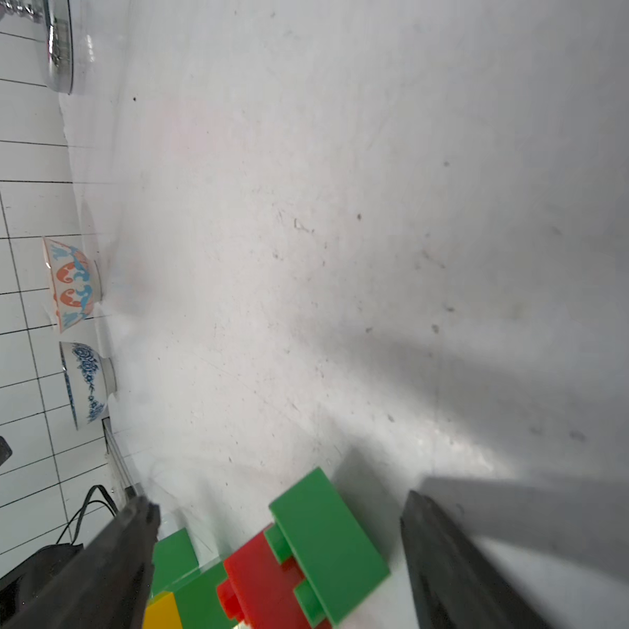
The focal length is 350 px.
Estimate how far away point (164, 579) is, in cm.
27.6
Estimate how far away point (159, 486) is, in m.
0.352
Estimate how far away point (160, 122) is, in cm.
18.2
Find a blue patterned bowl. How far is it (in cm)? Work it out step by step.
Position in the image: (88, 370)
Endpoints: (83, 344), (98, 419)
Apparent span = sqrt((98 - 83)^2 + (419 - 344)^2) = 76 px
Physical span: about 9.8 cm
Depth = focal length * physical span / apparent span = 350 * 9.8 / 76 = 45.1 cm
